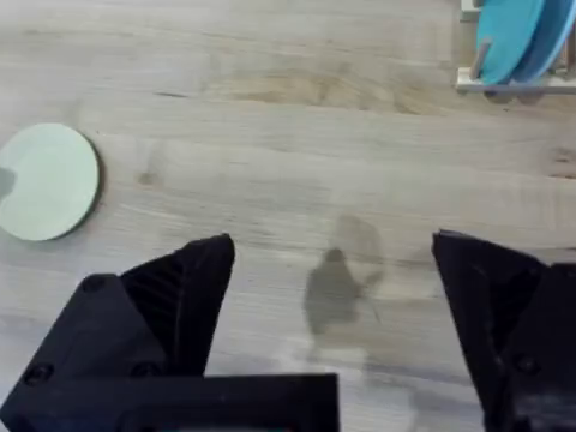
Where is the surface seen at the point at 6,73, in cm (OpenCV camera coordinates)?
(-29.0, -14.8, 48.3)

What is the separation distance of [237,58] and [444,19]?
199 millimetres

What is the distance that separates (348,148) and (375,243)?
0.089 meters

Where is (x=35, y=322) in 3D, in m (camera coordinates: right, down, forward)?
(-0.234, 0.099, 0.436)

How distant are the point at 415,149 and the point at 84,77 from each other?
13.29 inches

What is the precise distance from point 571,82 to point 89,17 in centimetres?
46.7

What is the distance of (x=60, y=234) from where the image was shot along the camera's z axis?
0.440 metres

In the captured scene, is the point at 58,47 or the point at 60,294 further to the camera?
the point at 58,47

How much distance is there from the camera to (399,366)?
360 millimetres

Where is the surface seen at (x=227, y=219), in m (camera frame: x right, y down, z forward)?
(-0.055, 0.003, 0.410)

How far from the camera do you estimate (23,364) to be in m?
0.433

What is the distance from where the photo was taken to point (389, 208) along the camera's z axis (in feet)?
1.242

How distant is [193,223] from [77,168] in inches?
5.21

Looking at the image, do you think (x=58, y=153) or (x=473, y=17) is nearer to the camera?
(x=473, y=17)

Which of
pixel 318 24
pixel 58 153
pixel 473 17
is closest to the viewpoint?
pixel 473 17

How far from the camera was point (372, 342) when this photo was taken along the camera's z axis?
367mm

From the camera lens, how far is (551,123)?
0.358 m

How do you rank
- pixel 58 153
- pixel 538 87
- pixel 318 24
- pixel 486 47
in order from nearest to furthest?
pixel 486 47, pixel 538 87, pixel 318 24, pixel 58 153

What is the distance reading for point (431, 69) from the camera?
1.269 feet

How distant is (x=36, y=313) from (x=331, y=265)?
282 millimetres

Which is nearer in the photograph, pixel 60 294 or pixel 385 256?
pixel 385 256

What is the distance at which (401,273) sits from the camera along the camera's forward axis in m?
0.369

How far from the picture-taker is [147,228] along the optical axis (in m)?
0.425
